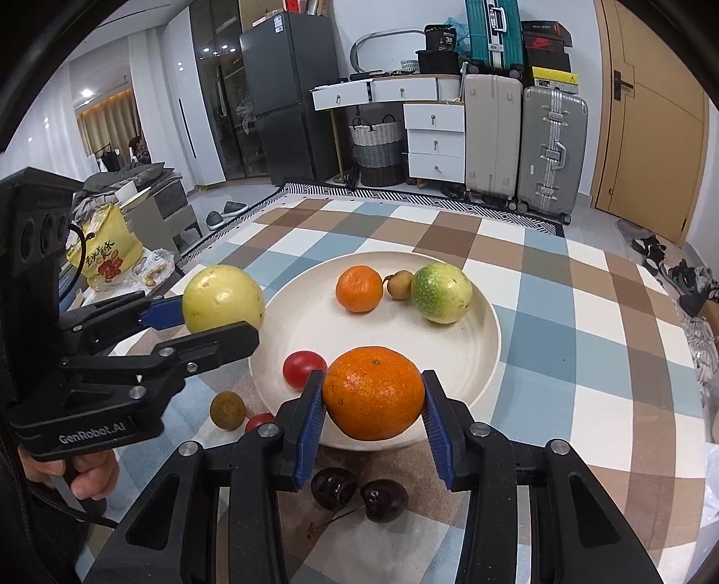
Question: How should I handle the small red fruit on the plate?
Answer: Grip it gently with light, even pressure so its skin doesn't split.

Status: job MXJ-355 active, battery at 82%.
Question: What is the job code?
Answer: The job code is MXJ-355.

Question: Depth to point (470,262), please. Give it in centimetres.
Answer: 33.2

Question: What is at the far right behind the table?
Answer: It is a wooden door with a dark handle.

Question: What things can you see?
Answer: I can see various fruits, a white plate, a checked tablecloth, black grippers, suitcases, a fridge, a white desk, a basket, shoes and a door.

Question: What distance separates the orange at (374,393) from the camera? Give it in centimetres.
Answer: 10.3

